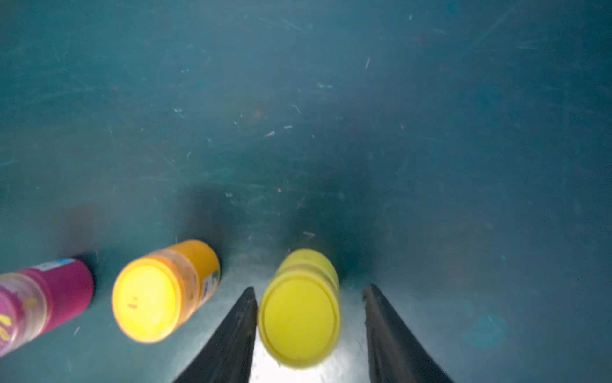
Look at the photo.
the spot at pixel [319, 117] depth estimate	12.2 centimeters
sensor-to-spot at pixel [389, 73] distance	12.0 centimeters
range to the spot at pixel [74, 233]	13.3 centimeters
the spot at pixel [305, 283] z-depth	7.9 centimeters
